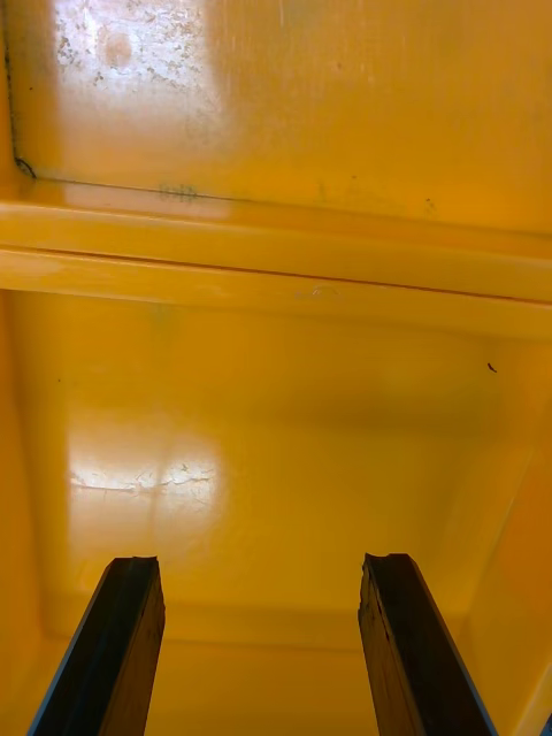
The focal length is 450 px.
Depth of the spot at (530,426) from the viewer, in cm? 26.3
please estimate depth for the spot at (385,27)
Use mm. 189
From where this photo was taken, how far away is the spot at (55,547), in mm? 294
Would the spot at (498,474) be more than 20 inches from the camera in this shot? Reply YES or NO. NO
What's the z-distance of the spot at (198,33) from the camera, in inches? 7.4
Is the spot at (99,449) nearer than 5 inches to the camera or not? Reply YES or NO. NO
